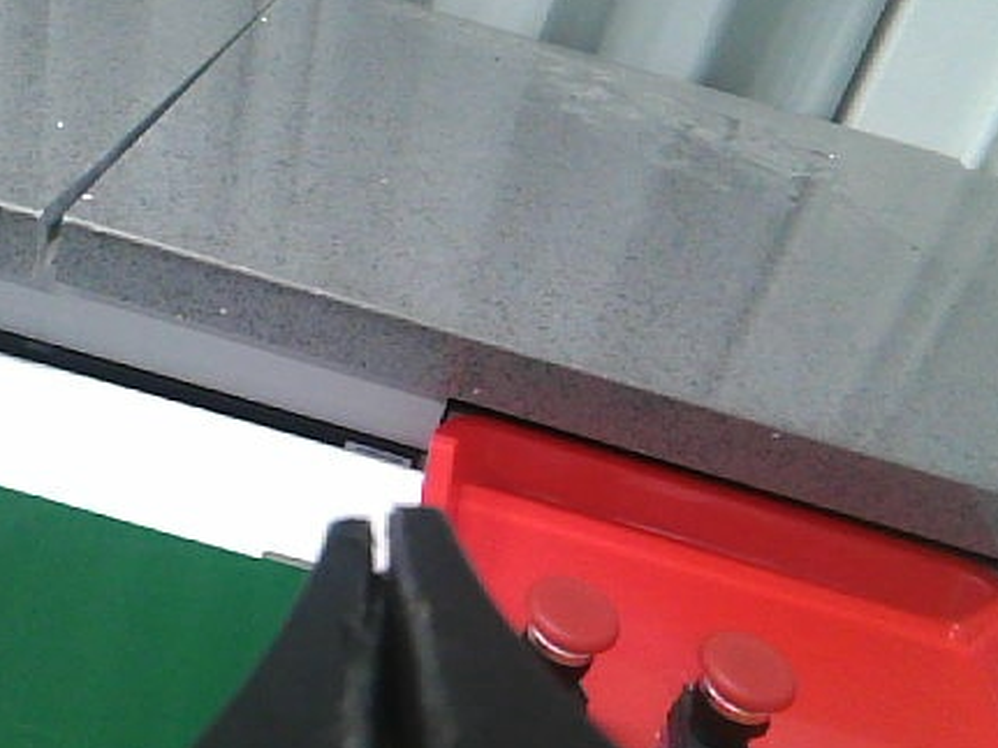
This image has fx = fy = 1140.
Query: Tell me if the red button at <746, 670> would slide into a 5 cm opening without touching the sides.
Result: Yep.
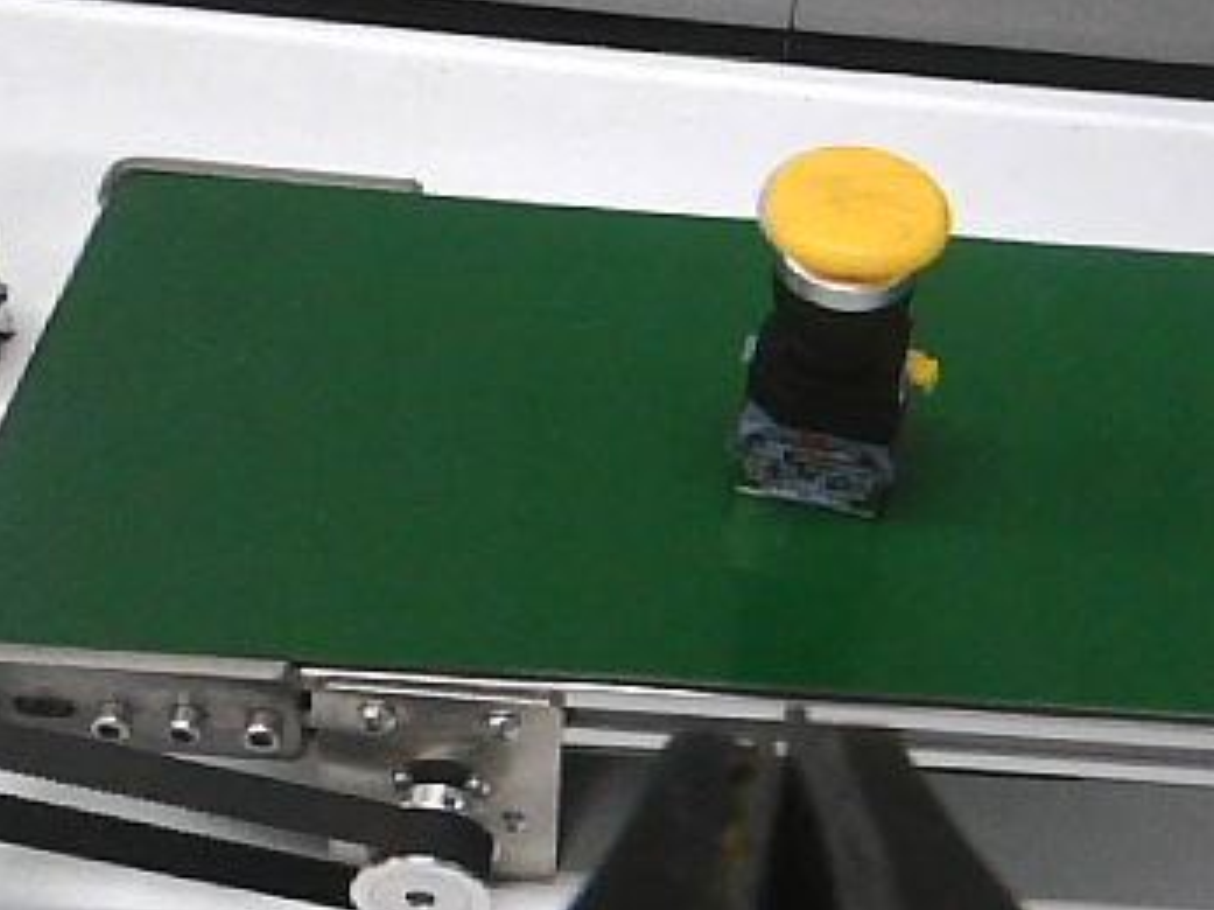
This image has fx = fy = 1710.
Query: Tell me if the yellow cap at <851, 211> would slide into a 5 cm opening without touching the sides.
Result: Yep.
